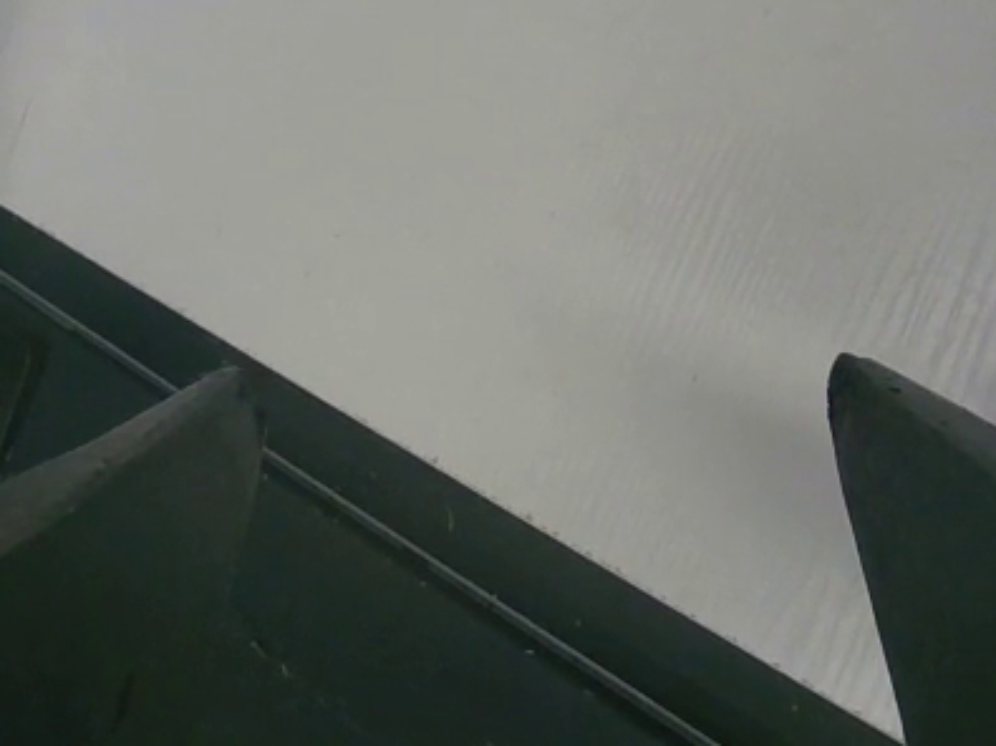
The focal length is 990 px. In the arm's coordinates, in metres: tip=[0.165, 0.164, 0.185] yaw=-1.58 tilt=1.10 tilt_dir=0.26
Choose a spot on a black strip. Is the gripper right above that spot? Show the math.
Black strip: pixel (770, 722)
Where the gripper would land: (816, 396)
Offset right in the image ≈ -0.019 m
Offset up in the image ≈ -0.098 m
Image right, in the arm's axes = (cos(yaw), sin(yaw)) = (cos(-1.58), sin(-1.58)) = (-0.009, -1.000)
Image up, in the arm's axes = (-sin(yaw), cos(yaw)) = (1.000, -0.009)
Move = offset right * image right + offset up * image up = -0.019 * (-0.009, -1.000) + (-0.098) * (1.000, -0.009) = (-0.098, 0.020) m
Goal = tip + move = (0.165, 0.164) + (-0.098, 0.020) = (0.067, 0.184) m
Length of the move = sqrt((-0.098)^2 + 0.020^2) = 0.100 m
Lined up (within 0.02 m)? 0.100 >= 0.02, so no
